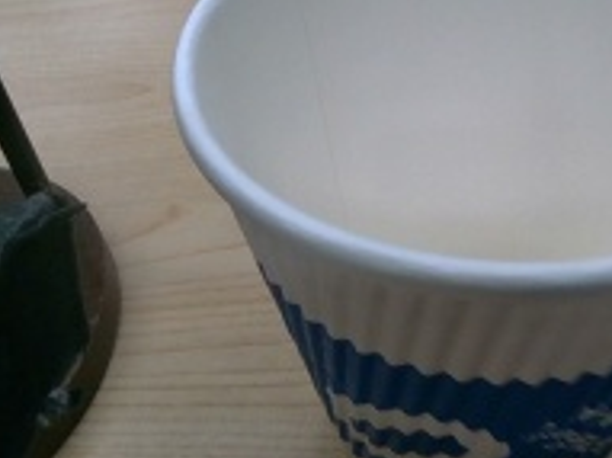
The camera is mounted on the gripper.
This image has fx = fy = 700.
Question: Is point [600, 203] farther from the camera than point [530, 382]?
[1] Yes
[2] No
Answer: 1

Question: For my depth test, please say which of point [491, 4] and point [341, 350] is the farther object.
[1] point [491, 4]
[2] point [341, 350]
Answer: 1

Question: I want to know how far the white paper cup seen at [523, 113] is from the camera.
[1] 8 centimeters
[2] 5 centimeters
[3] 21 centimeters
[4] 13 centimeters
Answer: 4

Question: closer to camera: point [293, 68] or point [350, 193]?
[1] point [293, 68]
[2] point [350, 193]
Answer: 1

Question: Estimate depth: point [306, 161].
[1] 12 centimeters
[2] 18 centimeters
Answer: 1

